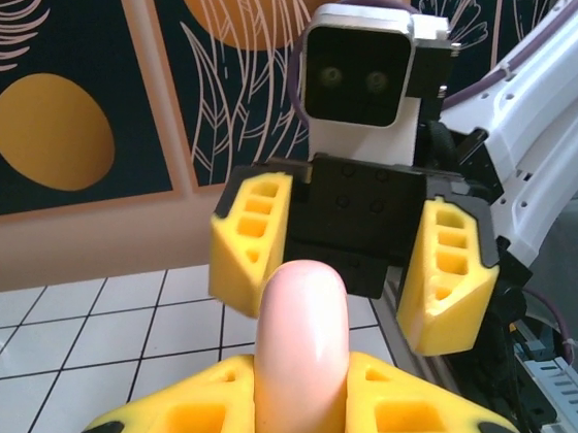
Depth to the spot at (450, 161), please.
Its depth is about 280 mm.

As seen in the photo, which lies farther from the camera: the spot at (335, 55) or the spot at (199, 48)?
My answer is the spot at (199, 48).

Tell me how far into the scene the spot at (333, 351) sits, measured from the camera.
Maybe 79 mm.

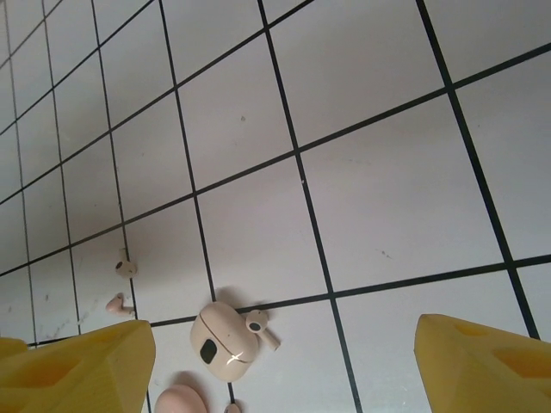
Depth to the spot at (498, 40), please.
Its depth is about 177 mm.

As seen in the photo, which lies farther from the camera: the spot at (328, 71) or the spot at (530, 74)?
My answer is the spot at (328, 71).

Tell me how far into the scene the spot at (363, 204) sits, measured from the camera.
Maybe 211 mm.

